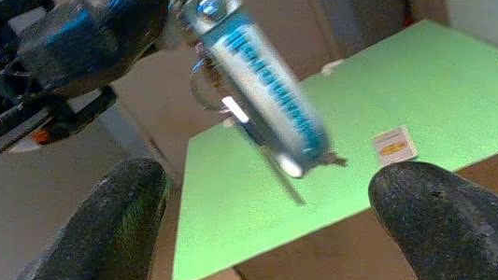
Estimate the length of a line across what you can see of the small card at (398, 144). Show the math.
Actual span ≈ 5.2 cm
Edge pixels: (377, 153), (411, 140)
Span in pixels = √((411 - 377)² + (153 - 140)²) = 36 px
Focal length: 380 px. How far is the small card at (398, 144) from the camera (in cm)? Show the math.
Distance = focal length × actual span / span in pixels = 380 × 5.2 / 36 = 54.9 cm
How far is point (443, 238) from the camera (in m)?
0.074
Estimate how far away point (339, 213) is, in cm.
53.3
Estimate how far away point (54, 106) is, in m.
0.174
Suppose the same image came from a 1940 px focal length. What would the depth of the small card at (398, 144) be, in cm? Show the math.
Distance = focal length × actual span / span in pixels = 1940 × 5.2 / 36 = 280.2 cm
